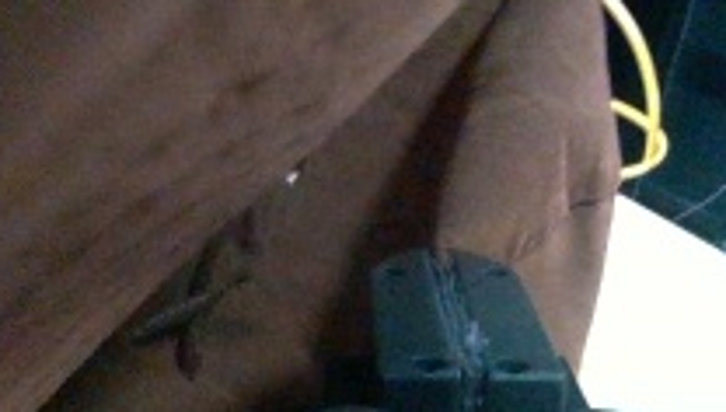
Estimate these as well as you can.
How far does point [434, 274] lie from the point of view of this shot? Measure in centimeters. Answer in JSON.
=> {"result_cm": 11.4}
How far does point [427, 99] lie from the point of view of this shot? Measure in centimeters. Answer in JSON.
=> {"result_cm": 16.9}
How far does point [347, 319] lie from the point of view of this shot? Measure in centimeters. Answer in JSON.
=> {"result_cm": 12.1}
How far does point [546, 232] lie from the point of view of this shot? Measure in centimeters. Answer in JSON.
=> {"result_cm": 15.4}
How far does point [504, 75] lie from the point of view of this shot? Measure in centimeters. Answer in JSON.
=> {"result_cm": 16.7}
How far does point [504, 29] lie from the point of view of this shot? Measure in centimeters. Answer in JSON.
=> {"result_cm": 17.5}
